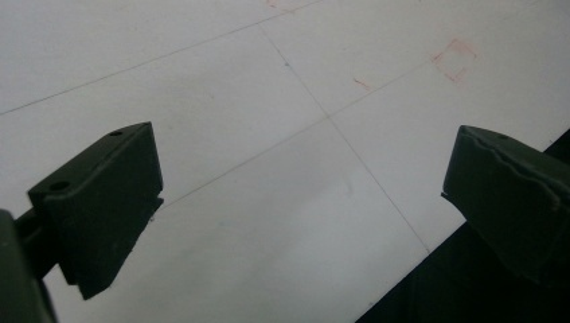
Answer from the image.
Camera-wise, the point at (530, 201) or the point at (309, 46), which is closer?
The point at (530, 201).
How far away does the point at (113, 115) sit from the point where this was shot?
About 17.3 centimetres.
Does the point at (203, 59) appear deeper in the image than the point at (340, 302)? Reply YES or NO.
YES.
Would you say the point at (43, 41) lies more than 8.9 centimetres from where the camera is? Reply YES or NO.
YES.
Camera distance of the point at (223, 59)?
About 20.3 centimetres.
